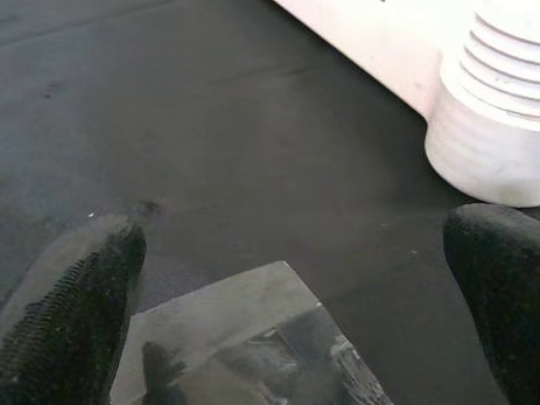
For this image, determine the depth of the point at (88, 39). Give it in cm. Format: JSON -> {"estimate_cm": 30.1}
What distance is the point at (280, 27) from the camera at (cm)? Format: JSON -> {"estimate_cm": 30.9}
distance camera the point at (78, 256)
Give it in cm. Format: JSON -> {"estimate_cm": 7.7}
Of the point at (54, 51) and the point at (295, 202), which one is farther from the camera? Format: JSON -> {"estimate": "point at (54, 51)"}
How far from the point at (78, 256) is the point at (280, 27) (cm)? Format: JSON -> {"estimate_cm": 26.6}
